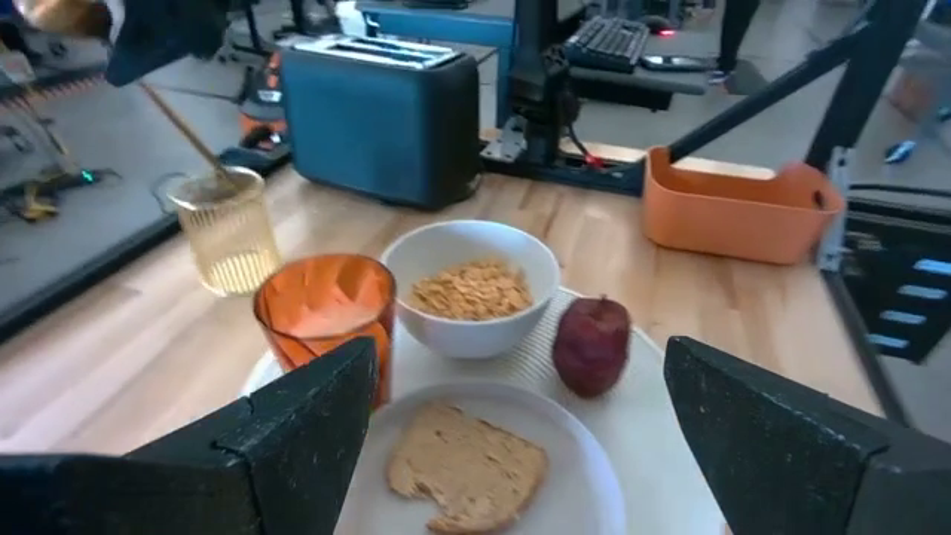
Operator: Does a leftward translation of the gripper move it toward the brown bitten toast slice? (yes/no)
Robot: Yes.
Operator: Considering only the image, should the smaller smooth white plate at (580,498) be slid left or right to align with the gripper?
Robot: Left.
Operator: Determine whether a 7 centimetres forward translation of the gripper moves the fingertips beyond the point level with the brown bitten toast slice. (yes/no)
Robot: No.
